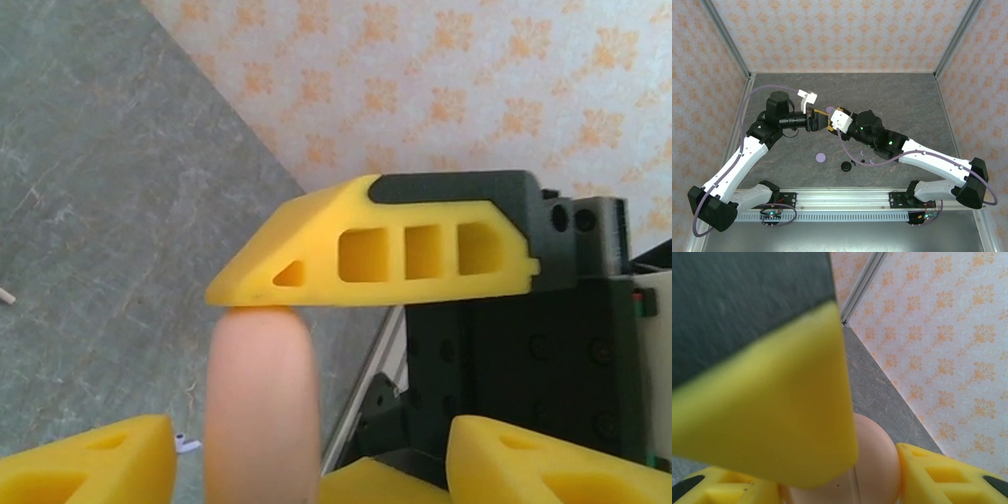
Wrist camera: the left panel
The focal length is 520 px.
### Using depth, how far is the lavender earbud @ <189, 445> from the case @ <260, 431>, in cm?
about 38 cm

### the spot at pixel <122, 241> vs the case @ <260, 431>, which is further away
the spot at pixel <122, 241>

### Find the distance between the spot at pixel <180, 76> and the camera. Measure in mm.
about 683 mm

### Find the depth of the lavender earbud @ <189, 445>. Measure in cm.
about 42 cm

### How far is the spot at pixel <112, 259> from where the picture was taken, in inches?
about 18 in

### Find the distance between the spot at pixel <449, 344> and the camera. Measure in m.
about 0.16 m

